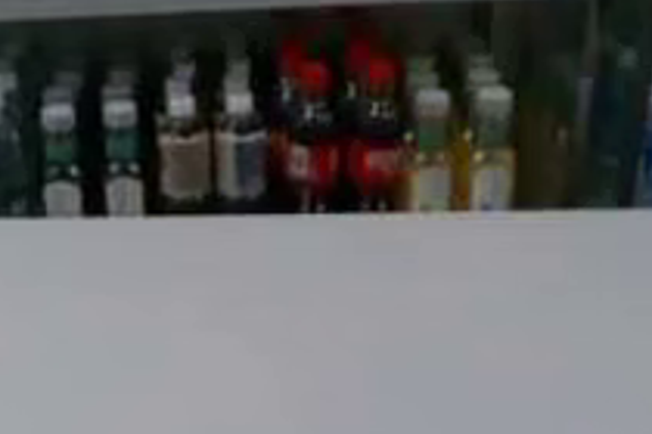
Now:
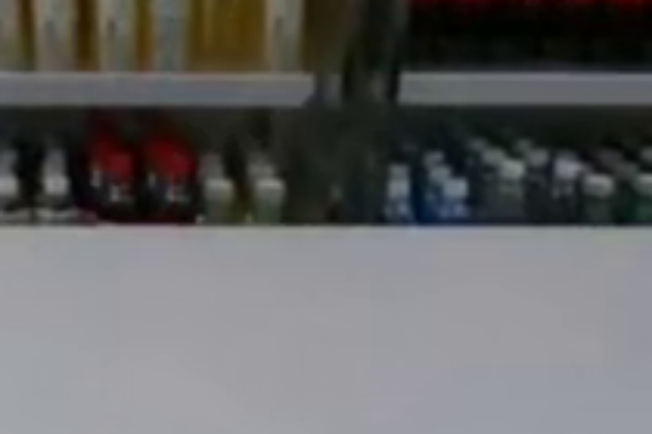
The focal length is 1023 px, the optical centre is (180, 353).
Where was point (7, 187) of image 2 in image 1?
[184, 107]
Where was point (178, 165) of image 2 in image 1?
[382, 75]
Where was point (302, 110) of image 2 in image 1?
[540, 0]
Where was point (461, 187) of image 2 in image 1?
out of view
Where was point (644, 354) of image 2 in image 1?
out of view
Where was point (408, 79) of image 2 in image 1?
out of view
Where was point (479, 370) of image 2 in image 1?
out of view
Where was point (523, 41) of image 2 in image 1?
out of view
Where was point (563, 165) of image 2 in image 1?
out of view
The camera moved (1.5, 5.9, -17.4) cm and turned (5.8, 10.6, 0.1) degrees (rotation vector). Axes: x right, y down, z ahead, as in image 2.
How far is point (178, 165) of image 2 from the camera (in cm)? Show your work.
Same point in image 1: (382, 75)
Lens distortion: small
Corrected for the turn = (382, 75) rotated by (-5.8, -10.6, -0.1) degrees = (187, 188)
Shift in y = 188 − 165 = 23 px
Pixels from centre = 188 − 353 = -165 px
Depth = (focal length × move down − pixels from centre × move ahead) / shift = (1023 × 5.9 − (-165) × (-17.4)) / 23 = (6035.7 − 2871) / 23 = 3164.7 / 23 = 137.6 cm
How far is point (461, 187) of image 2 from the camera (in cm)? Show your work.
Same point in image 1: out of view, so can't triangulate
Depth ≈ 142.9 cm
